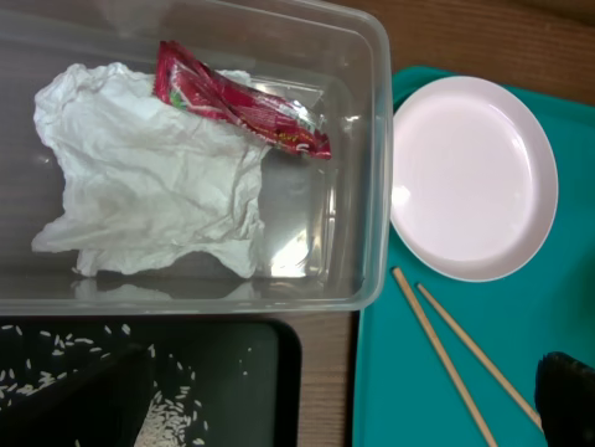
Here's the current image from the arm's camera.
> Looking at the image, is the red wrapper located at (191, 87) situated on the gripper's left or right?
left
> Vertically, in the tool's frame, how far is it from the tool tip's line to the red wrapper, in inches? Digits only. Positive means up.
+1.4
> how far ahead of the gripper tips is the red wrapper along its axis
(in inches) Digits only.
8.8
